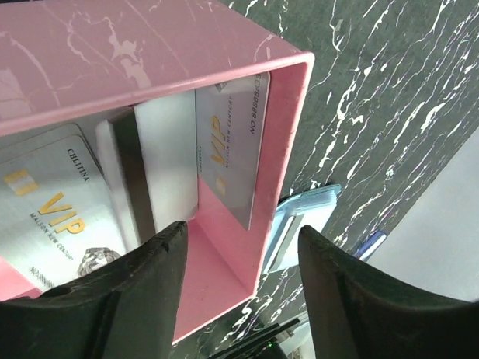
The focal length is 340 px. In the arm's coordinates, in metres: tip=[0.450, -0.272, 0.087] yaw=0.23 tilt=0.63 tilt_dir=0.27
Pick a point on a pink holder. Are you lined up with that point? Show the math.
Pink holder: at (33, 64)
Where the gripper would land if it went straight down: (172, 150)
Offset right in the image: about -0.045 m
Offset up in the image: about 0.083 m
Image right, in the arm's axes = (cos(yaw), sin(yaw)) = (cos(0.23), sin(0.23)) = (0.974, 0.228)
Image up, in the arm's axes = (-sin(yaw), cos(yaw)) = (-0.228, 0.974)
Move = offset right * image right + offset up * image up = -0.045 * (0.974, 0.228) + 0.083 * (-0.228, 0.974) = (-0.063, 0.071) m
New position = tip + move = (0.450, -0.272) + (-0.063, 0.071) = (0.387, -0.201) m
Distance to move = sqrt((-0.063)^2 + 0.071^2) = 0.095 m
Lined up (within 0.02 m)? 0.095 >= 0.02, so no
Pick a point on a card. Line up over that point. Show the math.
Card: at (31, 205)
Where the gripper would land if it went straight down: (172, 150)
Offset right in the image: about -0.070 m
Offset up in the image: about 0.013 m (measured parallel to the ground, though from here the point appears below the landing spot)
Image right, in the arm's axes = (cos(yaw), sin(yaw)) = (cos(0.23), sin(0.23)) = (0.974, 0.228)
Image up, in the arm's axes = (-sin(yaw), cos(yaw)) = (-0.228, 0.974)
Move = offset right * image right + offset up * image up = -0.070 * (0.974, 0.228) + 0.013 * (-0.228, 0.974) = (-0.071, -0.003) m
New position = tip + move = (0.450, -0.272) + (-0.071, -0.003) = (0.379, -0.275) m
Distance to move = sqrt((-0.071)^2 + (-0.003)^2) = 0.071 m
Lined up to begin with (within 0.02 m)? 0.071 >= 0.02, so no
